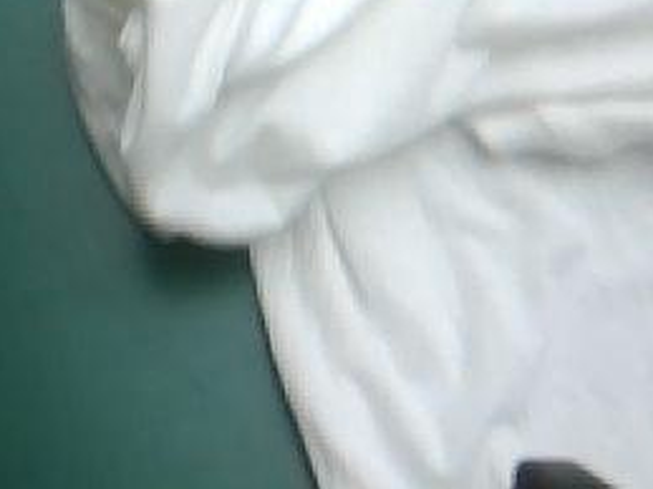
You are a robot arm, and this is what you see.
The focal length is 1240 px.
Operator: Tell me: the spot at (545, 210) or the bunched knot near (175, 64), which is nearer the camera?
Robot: the bunched knot near (175, 64)
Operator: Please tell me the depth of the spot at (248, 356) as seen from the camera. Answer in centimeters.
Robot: 40.0cm
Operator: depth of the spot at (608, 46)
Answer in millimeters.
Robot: 429mm
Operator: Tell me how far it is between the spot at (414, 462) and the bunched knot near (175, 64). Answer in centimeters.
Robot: 14.2cm
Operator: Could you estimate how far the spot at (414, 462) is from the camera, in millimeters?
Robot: 392mm
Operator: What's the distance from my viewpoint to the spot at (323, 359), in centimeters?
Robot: 39.4cm
